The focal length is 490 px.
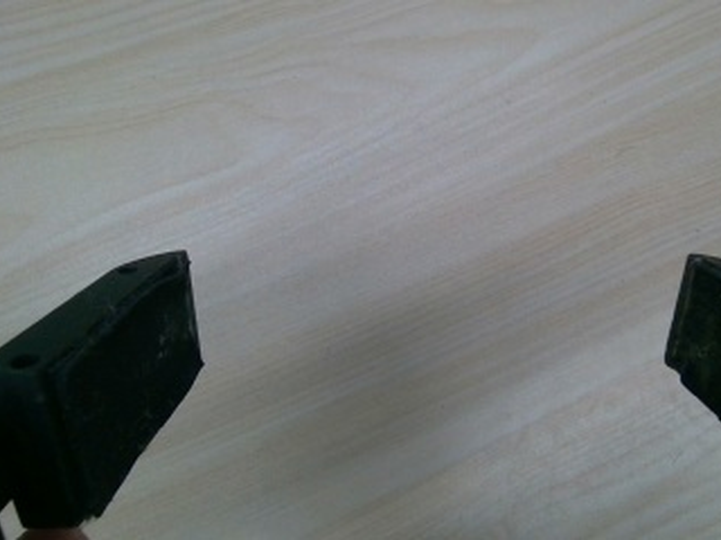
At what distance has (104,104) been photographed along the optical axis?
0.18m

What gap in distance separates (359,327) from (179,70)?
118mm

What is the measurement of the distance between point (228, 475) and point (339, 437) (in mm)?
35

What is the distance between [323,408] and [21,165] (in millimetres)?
135

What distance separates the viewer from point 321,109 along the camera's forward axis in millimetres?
184

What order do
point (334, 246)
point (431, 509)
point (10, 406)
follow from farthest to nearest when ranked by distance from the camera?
point (334, 246) > point (431, 509) > point (10, 406)

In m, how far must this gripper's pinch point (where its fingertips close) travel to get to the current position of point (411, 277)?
0.06

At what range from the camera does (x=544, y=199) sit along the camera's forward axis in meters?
0.17

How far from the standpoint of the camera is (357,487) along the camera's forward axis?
0.502ft

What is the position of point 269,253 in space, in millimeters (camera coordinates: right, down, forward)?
(-31, -6, 171)

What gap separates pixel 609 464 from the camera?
0.503ft

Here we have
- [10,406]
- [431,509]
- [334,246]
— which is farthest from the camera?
[334,246]

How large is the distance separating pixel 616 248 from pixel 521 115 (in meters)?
0.06

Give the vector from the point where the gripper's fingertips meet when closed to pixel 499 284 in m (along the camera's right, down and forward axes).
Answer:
(0.030, 0.003, 0.057)

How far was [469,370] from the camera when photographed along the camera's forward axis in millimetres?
161

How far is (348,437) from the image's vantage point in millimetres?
156

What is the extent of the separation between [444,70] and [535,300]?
9.5 centimetres

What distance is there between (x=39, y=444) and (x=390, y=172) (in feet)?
0.45

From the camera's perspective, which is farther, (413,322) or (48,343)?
(413,322)

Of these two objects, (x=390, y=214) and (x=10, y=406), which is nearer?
(x=10, y=406)

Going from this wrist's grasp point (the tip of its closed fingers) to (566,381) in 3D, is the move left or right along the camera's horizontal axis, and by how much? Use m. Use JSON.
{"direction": "right", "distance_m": 0.051}

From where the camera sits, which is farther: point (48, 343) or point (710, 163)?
point (710, 163)

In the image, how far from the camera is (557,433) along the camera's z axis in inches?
6.14

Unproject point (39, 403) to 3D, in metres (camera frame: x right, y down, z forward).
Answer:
(-0.040, 0.017, 0.063)

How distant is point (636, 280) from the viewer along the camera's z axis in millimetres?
168

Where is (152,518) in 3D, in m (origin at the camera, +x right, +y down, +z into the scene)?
(-0.062, 0.075, 0.152)

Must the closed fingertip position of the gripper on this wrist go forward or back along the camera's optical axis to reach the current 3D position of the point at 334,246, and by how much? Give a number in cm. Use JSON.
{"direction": "forward", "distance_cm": 6.1}
